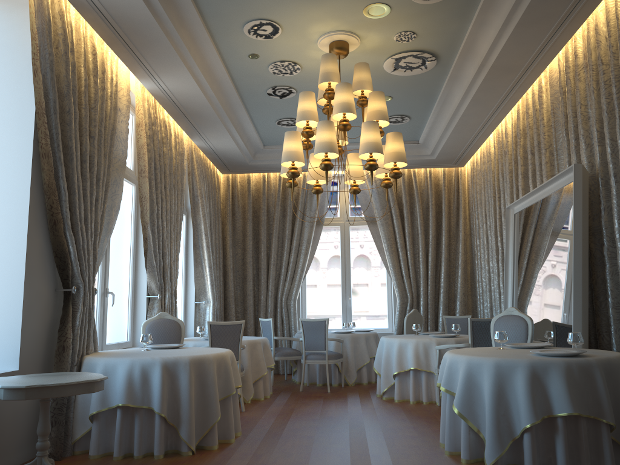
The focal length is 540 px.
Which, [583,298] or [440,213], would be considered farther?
[440,213]

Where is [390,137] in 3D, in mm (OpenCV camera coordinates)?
(874, -1025, 5807)

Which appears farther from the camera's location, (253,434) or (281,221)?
(281,221)

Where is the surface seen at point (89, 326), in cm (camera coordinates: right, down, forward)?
(-210, 90, 513)

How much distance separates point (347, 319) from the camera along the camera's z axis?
11.0m

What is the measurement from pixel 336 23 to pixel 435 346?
4.19m

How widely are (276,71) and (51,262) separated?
3.68m

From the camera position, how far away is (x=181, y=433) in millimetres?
4628

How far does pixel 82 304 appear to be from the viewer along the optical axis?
501 cm

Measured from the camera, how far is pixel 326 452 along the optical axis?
4646mm

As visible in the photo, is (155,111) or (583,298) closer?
(583,298)

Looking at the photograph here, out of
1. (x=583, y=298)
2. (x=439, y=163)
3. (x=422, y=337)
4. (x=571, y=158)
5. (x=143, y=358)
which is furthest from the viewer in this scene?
(x=439, y=163)

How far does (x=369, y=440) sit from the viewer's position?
506 centimetres

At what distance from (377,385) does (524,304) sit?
7.69 feet

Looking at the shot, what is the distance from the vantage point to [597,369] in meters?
4.03

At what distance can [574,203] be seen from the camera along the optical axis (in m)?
5.25

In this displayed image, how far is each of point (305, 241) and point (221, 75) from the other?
14.7ft

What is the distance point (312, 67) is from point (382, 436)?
449 cm

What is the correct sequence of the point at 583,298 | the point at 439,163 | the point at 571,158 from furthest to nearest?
the point at 439,163
the point at 571,158
the point at 583,298

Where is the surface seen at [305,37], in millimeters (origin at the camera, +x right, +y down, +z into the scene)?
(-52, -2234, 6162)

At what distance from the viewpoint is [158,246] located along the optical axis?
7.37 metres

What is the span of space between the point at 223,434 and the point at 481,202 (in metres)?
6.84

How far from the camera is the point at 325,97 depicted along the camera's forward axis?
590cm
